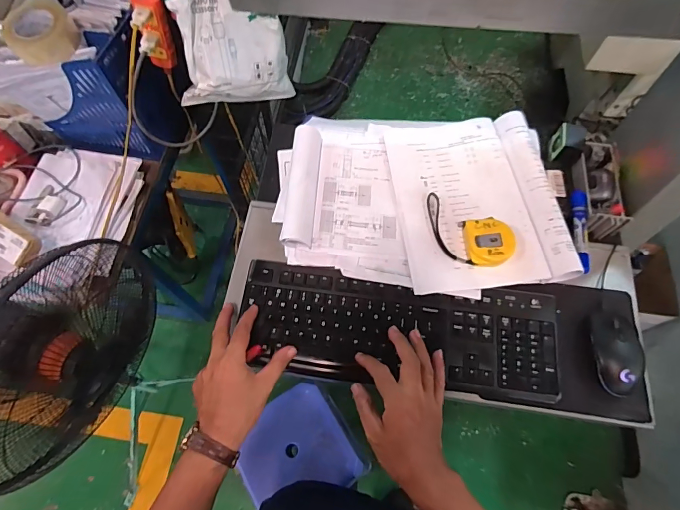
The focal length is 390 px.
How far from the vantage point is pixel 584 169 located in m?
0.655

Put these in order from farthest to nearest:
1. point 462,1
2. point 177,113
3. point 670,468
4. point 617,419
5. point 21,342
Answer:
point 670,468 > point 177,113 > point 21,342 > point 617,419 > point 462,1

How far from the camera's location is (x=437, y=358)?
1.696 feet

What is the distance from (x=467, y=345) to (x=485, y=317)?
50 mm

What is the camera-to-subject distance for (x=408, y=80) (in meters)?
2.413

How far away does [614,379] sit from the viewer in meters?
0.523

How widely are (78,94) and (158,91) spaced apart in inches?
6.95

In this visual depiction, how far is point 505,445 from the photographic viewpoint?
147.5 centimetres

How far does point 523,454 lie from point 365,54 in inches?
91.08

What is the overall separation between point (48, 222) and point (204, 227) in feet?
3.449

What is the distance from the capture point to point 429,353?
1.704 feet

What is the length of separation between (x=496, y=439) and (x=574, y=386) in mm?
1098

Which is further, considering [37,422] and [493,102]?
[493,102]

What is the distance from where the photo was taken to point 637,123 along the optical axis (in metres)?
0.634

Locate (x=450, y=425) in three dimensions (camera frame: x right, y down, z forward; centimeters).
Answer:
(42.6, 65.7, 150.6)

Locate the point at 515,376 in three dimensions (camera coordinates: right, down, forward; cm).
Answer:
(23.4, 16.2, 52.3)

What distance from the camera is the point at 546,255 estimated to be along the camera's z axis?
57.3 cm

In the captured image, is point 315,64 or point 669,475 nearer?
point 669,475

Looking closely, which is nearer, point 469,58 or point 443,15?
point 443,15

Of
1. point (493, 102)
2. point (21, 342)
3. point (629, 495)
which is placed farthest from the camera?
point (493, 102)

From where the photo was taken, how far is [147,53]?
2.675 feet

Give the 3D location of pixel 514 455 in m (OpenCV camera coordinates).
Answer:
(0.650, 0.749, 1.459)

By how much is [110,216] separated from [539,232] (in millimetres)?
923
